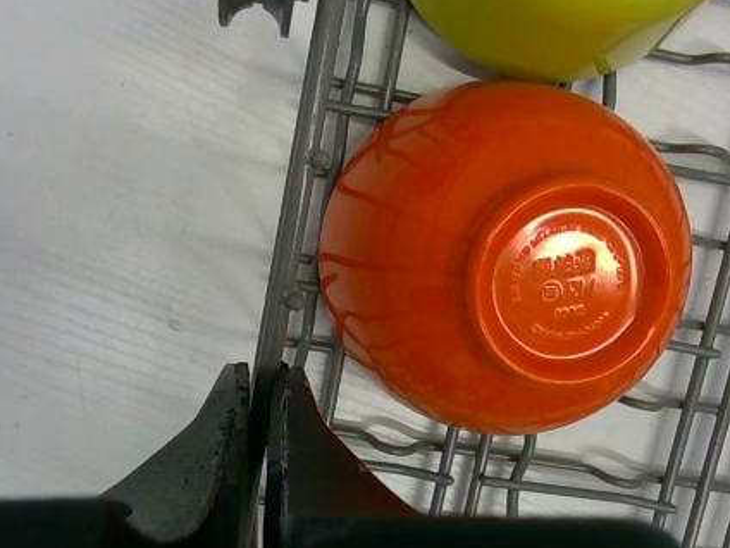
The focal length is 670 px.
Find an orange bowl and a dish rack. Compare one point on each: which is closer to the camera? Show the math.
Orange bowl: pixel (505, 240), depth ≈ 15.3 cm
Dish rack: pixel (720, 433), depth ≈ 23.5 cm
Comparison: 15.3 < 23.5
Closer to the camera: orange bowl
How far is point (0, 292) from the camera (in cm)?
21.8
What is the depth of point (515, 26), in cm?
17.6
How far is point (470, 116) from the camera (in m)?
0.168
